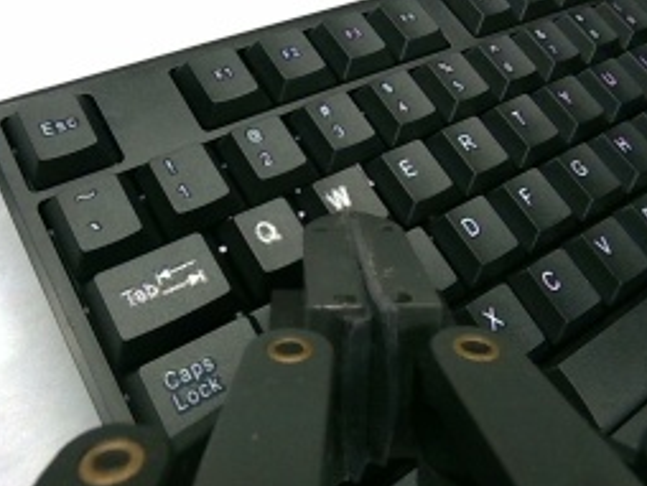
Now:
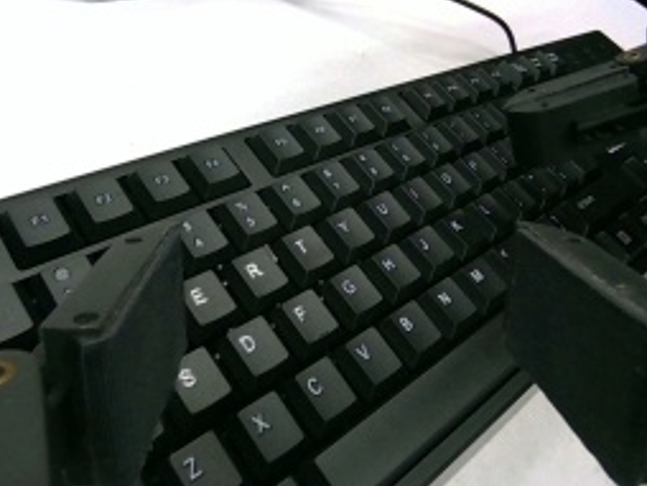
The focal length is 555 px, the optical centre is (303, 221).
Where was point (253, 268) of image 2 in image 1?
[466, 139]
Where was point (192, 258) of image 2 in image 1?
[396, 125]
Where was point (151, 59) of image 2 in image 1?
out of view
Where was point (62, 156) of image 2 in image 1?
[225, 15]
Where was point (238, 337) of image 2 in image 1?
[458, 219]
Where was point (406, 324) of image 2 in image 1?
out of view
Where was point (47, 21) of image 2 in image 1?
out of view
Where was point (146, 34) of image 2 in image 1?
out of view
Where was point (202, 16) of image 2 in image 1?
out of view
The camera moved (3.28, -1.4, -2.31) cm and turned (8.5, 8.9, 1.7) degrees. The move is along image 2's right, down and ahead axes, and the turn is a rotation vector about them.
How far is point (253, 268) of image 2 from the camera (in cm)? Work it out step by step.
Same point in image 1: (466, 139)
Lens distortion: small
Corrected for the turn = (466, 139) rotated by (-8.5, -8.9, -1.7) degrees = (373, 220)
Disparity in x = 373 - 253 = 120 px
Pixels from centre = 373 - 303 = 70 px
Depth = (focal length * move right - pixels from centre * move ahead) / disparity = (555 * 3.28 - 70 * (-2.31)) / 120 = (1820.4 - (-161.7)) / 120 = 1982.1 / 120 = 16.5 cm
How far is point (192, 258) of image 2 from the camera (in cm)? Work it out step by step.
Same point in image 1: (396, 125)
Lens distortion: small
Corrected for the turn = (396, 125) rotated by (-8.5, -8.9, -1.7) degrees = (306, 208)
Disparity in x = 306 - 192 = 114 px
Pixels from centre = 306 - 303 = 3 px
Depth = (focal length * move right - pixels from centre * move ahead) / disparity = (555 * 3.28 - 3 * (-2.31)) / 114 = (1820.4 - (-6.93)) / 114 = 1827.33 / 114 = 16.0 cm
